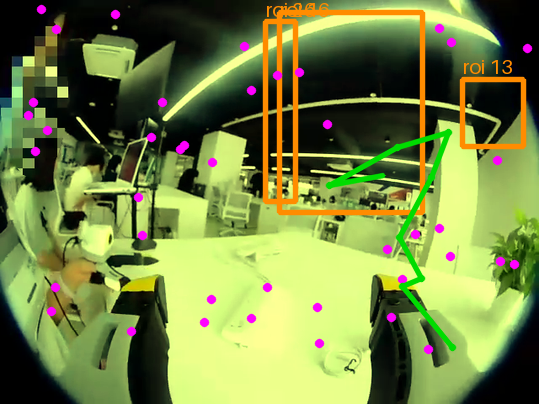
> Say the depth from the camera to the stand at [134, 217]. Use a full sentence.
The distance from the camera to the stand at [134, 217] comes out to 793 mm.
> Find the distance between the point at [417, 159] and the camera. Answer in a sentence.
The point at [417, 159] appears at a camera distance of 2875 mm.
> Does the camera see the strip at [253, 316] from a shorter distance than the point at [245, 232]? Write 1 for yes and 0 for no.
1
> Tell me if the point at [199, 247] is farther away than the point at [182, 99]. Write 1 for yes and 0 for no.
0
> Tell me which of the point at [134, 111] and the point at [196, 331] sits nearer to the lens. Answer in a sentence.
Measured from the camera, the closer of the point at [134, 111] and the point at [196, 331] is the point at [196, 331].
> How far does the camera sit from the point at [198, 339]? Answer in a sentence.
The distance from the camera to the point at [198, 339] is 225 mm.
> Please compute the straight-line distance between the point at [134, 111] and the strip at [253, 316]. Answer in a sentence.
The 3D distance between the point at [134, 111] and the strip at [253, 316] comes to 926 mm.
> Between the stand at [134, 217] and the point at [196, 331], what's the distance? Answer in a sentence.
In the real scene, the stand at [134, 217] and the point at [196, 331] are separated by 843 mm, point to point.
